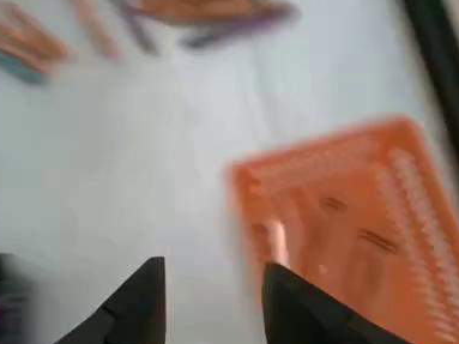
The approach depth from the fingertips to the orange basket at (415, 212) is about 5 in.
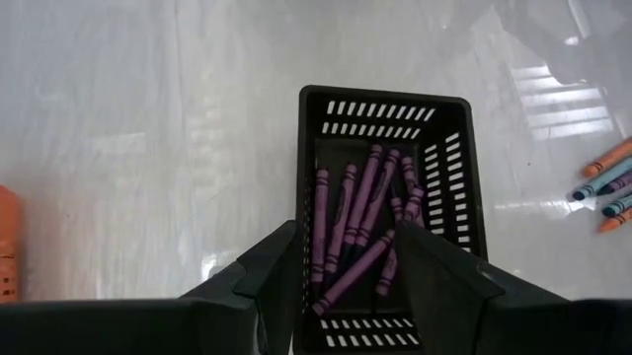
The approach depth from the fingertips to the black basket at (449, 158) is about 5 in.
